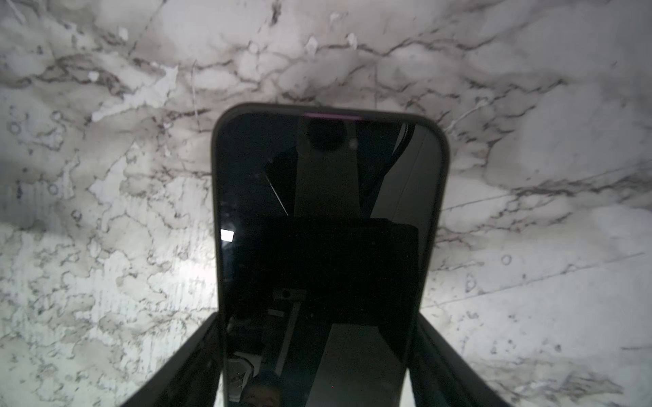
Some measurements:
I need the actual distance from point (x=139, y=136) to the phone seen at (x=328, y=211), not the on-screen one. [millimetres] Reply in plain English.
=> Estimated: 102 mm.
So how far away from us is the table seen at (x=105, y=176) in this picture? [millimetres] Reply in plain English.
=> I'd say 115 mm.
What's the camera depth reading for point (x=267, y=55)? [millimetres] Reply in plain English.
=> Approximately 106 mm.
